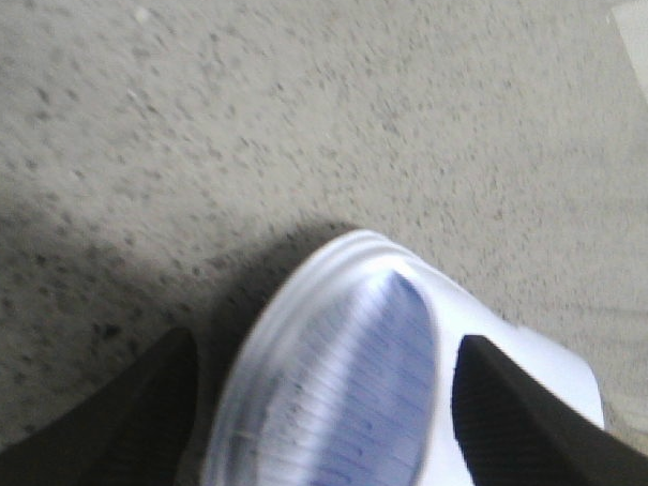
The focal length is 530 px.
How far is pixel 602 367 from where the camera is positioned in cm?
34.4

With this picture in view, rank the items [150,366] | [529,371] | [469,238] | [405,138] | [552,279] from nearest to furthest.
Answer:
[150,366], [529,371], [405,138], [469,238], [552,279]

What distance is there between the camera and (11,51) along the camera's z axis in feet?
0.351

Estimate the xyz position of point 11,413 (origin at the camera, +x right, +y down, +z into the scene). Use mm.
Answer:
(-62, 34, 108)

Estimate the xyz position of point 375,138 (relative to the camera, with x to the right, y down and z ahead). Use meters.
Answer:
(0.018, -0.037, 0.187)

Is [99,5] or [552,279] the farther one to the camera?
[552,279]

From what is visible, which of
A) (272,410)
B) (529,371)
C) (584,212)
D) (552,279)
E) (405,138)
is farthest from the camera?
(584,212)

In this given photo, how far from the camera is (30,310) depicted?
0.110 metres

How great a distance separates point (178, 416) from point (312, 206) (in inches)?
3.21

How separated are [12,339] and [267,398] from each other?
0.053 meters

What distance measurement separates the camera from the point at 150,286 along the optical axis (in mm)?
129

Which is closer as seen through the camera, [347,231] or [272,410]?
[272,410]

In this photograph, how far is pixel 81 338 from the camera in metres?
0.118

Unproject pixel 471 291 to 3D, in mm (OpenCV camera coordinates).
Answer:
(65, 21, 232)

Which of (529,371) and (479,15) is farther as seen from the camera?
(479,15)

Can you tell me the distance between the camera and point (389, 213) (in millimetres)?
192

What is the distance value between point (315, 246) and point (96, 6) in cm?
8.7

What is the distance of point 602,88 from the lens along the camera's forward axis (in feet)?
1.147

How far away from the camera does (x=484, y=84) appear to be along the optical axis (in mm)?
240

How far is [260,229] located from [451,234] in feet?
0.327

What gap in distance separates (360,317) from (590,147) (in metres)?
0.257

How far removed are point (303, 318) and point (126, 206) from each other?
4.9 centimetres

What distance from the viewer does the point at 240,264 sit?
14.7 cm
